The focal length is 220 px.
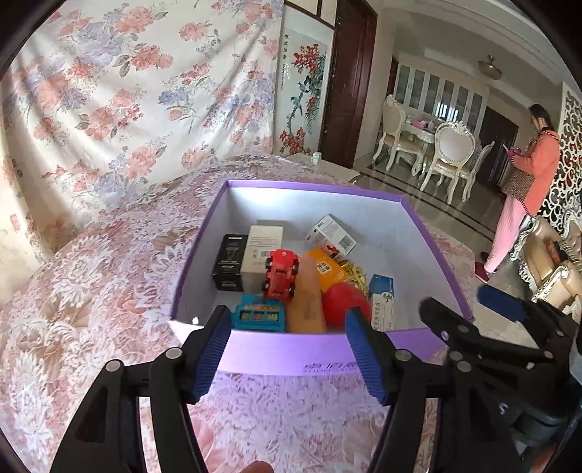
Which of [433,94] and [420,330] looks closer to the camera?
[420,330]

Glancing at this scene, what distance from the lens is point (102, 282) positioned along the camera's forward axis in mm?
296

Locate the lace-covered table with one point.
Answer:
(73, 291)

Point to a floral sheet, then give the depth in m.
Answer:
(127,91), 0.421 m

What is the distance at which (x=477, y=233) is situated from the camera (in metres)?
2.156

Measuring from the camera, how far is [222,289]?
0.306 metres

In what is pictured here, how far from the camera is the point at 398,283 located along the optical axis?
340 millimetres

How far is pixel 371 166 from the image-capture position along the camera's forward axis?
2.962m

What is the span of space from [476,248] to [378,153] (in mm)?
1937

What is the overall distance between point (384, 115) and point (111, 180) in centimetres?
326.5

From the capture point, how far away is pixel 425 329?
0.157 m

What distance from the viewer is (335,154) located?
2218 mm

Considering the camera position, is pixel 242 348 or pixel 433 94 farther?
pixel 433 94

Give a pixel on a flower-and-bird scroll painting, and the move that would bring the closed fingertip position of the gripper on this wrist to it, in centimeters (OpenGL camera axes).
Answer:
(304, 95), offset (11.0, 105.9, -107.4)

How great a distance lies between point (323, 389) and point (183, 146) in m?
0.872

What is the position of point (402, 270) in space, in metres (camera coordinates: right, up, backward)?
(0.188, -0.030, -0.332)

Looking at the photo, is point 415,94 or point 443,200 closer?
point 443,200

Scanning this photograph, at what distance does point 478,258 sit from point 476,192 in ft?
7.131

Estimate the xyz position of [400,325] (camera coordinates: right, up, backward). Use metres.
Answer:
(0.165, -0.106, -0.286)

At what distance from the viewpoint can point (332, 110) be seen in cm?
180.3
